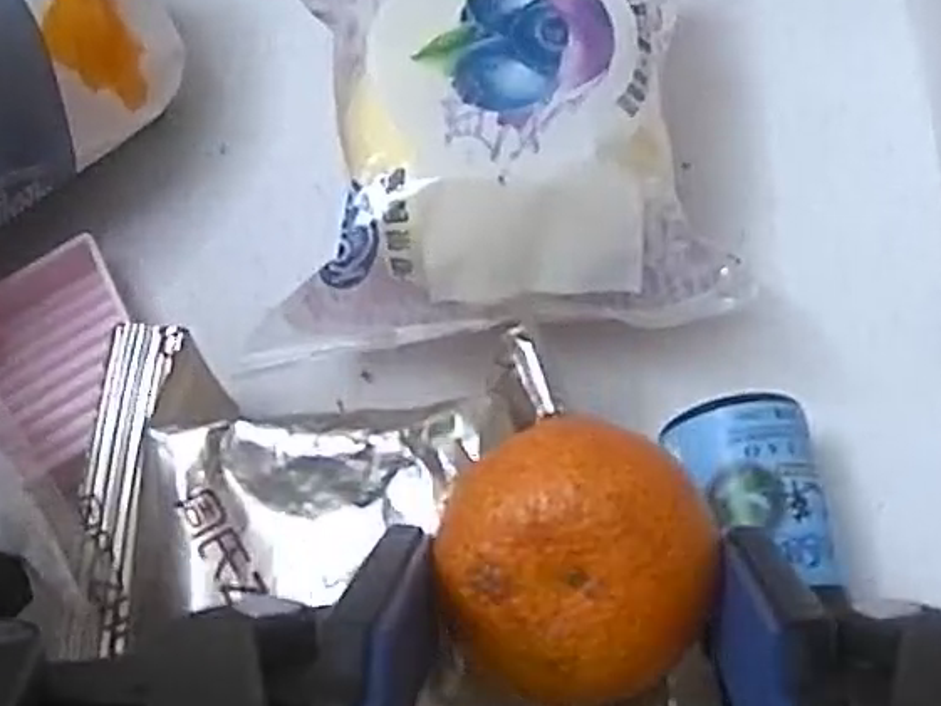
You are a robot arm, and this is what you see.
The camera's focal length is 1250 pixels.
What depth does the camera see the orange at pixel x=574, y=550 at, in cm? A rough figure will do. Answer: 13 centimeters
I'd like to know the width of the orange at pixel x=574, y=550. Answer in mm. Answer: 31 millimeters
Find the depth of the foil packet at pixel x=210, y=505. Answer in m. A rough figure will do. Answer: 0.17 meters
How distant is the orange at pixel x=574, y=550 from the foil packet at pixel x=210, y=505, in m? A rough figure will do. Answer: 0.07 meters
